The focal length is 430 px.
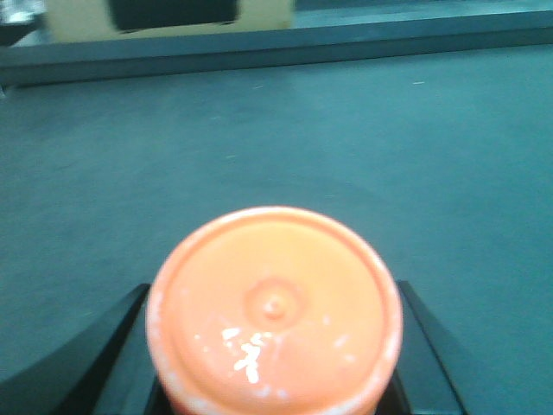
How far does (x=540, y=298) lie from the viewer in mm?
476

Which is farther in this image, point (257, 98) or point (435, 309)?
point (257, 98)

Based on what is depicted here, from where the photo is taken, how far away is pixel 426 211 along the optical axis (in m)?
0.58

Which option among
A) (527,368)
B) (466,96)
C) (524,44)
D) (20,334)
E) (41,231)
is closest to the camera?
(527,368)

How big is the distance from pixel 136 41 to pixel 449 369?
32.93 inches

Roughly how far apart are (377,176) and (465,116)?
24.2cm

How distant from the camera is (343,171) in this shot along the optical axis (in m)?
0.65

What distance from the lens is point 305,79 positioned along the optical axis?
859mm

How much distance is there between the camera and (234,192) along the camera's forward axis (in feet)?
2.02

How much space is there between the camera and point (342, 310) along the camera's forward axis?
88 millimetres

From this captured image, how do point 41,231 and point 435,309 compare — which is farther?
point 41,231

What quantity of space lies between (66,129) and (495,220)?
0.68 meters

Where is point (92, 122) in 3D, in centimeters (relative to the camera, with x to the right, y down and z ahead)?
(-31.4, -12.2, 75.6)

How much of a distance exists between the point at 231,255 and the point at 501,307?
46.5cm

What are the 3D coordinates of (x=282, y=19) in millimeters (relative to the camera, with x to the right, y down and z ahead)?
(23, -346, 865)

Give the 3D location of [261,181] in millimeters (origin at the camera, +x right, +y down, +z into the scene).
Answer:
(-14, -14, 631)

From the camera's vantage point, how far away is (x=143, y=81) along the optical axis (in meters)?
0.86

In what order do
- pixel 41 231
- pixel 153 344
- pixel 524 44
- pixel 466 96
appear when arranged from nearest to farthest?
pixel 153 344 → pixel 41 231 → pixel 466 96 → pixel 524 44

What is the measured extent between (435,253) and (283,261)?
1.564 ft

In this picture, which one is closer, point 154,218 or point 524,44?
point 154,218

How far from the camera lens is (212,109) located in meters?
0.78

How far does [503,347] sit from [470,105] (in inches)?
19.02

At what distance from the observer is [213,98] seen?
809mm
